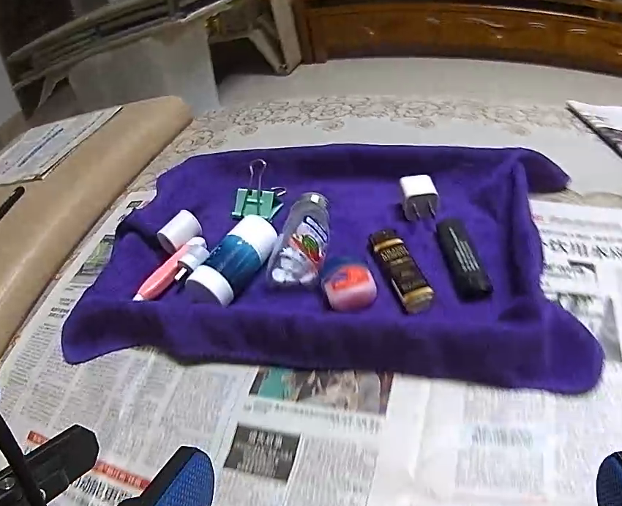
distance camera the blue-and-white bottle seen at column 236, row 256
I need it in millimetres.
about 329 mm

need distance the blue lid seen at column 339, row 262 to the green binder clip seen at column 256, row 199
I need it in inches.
about 5.0 in

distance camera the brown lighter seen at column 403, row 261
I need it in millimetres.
about 316 mm

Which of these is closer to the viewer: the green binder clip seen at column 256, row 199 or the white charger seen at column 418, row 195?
the white charger

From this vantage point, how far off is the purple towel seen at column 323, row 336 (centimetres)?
about 26.3 cm

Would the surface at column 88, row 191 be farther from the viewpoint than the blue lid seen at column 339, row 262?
yes

